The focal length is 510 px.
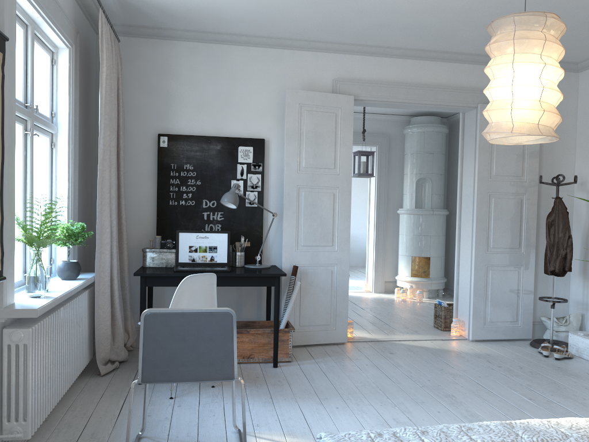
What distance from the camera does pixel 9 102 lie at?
8.09 feet

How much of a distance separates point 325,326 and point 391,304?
2558 millimetres

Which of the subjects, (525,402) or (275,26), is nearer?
(525,402)

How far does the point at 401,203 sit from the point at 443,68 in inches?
133

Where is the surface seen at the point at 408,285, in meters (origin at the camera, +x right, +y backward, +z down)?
(1.72, -7.71, 0.83)

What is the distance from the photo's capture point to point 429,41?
15.1ft

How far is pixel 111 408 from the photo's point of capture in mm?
3154

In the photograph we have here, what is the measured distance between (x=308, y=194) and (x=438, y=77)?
5.78 ft

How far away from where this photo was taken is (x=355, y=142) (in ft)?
26.1

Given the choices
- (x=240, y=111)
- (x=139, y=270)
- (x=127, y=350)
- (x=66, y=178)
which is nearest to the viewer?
(x=66, y=178)

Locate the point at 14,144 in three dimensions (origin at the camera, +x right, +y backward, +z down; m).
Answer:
(-1.39, -2.53, -0.42)

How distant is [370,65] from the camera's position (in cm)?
487

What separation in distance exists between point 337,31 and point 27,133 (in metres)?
2.67

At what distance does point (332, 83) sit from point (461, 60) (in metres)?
1.31

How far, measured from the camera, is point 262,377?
3815 millimetres

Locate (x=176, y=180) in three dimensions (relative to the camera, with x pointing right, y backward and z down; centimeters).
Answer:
(-105, -454, -44)

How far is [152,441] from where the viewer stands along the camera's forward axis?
272cm

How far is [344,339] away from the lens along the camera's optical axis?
484cm

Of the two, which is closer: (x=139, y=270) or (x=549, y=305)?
(x=139, y=270)

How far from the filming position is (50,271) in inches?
115

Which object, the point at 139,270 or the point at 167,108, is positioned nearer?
the point at 139,270

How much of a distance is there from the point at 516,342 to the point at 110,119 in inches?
169

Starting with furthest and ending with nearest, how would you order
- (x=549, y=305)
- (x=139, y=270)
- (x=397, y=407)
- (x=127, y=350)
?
(x=549, y=305)
(x=127, y=350)
(x=139, y=270)
(x=397, y=407)
